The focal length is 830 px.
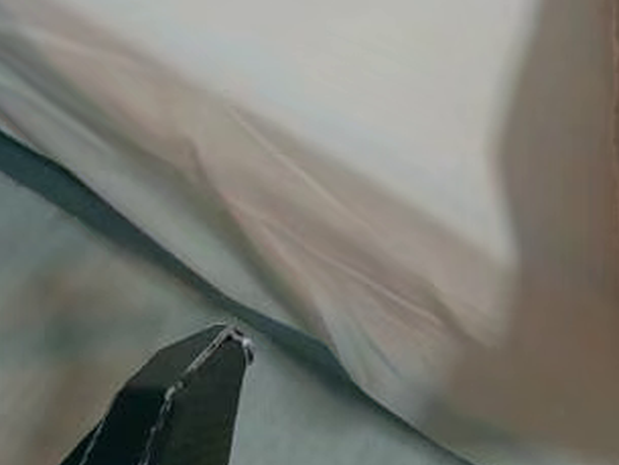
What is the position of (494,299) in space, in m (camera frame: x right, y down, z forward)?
(0.074, 0.027, 0.326)

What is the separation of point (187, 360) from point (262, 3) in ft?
1.08

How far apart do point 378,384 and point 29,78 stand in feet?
0.76

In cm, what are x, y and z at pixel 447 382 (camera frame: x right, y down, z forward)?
(6.2, 6.8, 37.0)

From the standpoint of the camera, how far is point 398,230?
344mm

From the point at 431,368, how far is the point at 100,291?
547 millimetres

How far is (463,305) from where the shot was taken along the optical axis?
33.4cm

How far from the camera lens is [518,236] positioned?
1.076ft

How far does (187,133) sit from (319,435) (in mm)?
408

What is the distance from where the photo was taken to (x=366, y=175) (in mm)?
355

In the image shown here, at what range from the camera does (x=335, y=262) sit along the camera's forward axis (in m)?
0.37

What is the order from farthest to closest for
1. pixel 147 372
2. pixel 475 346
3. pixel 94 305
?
pixel 94 305, pixel 475 346, pixel 147 372

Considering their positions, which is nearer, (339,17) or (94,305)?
(339,17)

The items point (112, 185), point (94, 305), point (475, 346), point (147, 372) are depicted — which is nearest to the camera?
point (147, 372)

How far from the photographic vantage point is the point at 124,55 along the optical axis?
1.327ft

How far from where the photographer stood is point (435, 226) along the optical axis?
0.34 m

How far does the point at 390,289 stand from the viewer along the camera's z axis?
356 millimetres

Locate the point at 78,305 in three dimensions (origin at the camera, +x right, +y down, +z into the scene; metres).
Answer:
(-0.222, 0.072, 0.852)

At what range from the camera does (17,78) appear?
0.45 meters

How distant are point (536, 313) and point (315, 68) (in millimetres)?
151

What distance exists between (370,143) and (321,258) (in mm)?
56

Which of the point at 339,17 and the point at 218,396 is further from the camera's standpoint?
the point at 339,17
